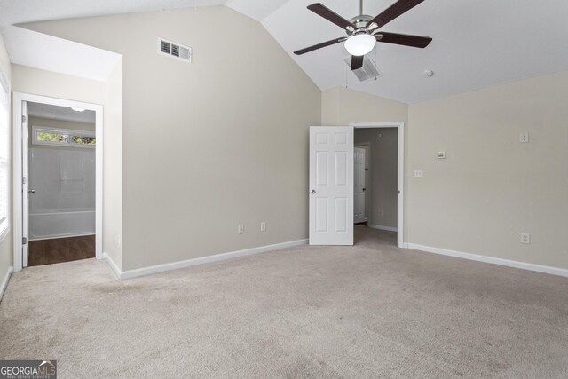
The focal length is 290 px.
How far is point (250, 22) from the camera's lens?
411 centimetres

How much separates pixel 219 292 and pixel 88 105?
299 cm

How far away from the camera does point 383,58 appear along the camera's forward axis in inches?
151

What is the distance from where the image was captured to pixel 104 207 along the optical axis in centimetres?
392

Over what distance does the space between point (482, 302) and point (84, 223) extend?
22.0ft

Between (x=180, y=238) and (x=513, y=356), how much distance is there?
10.5ft

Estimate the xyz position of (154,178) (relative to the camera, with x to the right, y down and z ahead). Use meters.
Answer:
(-1.46, -0.12, 3.28)

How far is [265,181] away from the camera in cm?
436

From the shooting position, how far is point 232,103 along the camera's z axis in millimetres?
3943

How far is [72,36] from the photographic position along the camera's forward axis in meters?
2.74

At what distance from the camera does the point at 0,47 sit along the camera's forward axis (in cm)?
261

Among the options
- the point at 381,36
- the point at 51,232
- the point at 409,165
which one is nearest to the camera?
the point at 381,36

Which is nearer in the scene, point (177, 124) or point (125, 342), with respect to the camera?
point (125, 342)

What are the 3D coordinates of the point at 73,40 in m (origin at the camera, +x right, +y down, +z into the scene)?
(-2.01, -1.42, 2.75)

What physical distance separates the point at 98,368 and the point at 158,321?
55 centimetres

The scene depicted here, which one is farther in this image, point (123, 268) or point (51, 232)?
point (51, 232)

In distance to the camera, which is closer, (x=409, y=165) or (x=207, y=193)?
(x=207, y=193)

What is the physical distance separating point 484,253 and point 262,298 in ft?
10.5

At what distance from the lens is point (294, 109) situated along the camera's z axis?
15.6 feet

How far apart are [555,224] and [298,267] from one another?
10.0 feet

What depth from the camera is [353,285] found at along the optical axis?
117 inches

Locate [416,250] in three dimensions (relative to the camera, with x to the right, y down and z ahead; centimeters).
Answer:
(206, 95, 449)

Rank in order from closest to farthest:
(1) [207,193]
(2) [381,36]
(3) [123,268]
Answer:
(2) [381,36]
(3) [123,268]
(1) [207,193]
